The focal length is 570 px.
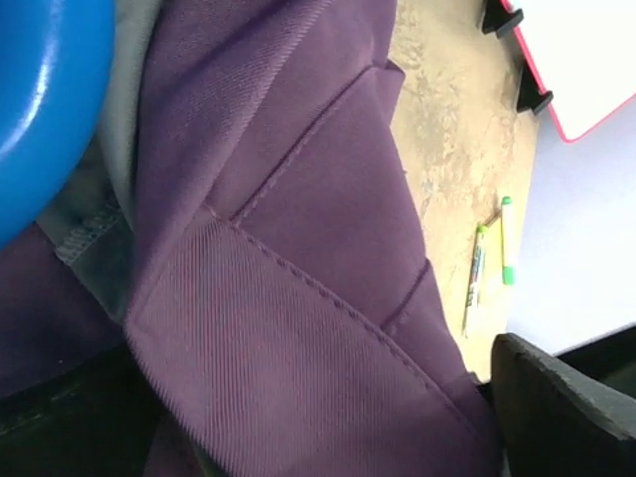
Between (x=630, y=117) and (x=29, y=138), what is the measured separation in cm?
81.1

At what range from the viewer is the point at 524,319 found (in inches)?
32.13

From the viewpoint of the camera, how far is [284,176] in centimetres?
12.1

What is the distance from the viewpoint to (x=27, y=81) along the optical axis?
0.08 meters

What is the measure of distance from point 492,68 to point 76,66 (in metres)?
0.55

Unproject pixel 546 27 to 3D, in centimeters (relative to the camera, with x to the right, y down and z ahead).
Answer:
(23.0, -21.2, 55.9)

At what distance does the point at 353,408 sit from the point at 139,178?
63mm

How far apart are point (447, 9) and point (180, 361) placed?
1.452 feet

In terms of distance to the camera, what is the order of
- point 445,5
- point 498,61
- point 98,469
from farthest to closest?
point 498,61 > point 445,5 > point 98,469

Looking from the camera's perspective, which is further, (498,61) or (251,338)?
(498,61)

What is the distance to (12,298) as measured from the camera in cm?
12.4

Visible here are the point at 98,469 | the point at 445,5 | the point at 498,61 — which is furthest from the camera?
the point at 498,61

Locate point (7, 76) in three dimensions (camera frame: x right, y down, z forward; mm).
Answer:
(-44, -23, 83)

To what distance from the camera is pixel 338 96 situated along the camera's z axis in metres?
0.12

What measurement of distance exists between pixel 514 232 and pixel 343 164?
26.65 inches

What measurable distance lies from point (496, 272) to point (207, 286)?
2.099ft

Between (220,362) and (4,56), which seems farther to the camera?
(220,362)

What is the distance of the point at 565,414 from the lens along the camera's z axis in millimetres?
93

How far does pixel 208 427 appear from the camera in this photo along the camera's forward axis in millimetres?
107

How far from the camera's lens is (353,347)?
0.12 metres

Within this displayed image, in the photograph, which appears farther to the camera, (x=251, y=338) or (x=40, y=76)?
(x=251, y=338)

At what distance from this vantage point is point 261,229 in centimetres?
11.9

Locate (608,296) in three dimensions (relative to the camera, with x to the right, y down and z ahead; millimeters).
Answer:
(398, 79, 749)
